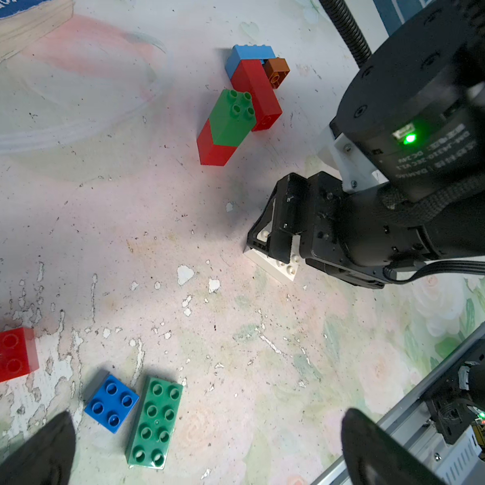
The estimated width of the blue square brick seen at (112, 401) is 3.1 cm.
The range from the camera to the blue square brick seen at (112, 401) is 22.4 cm.
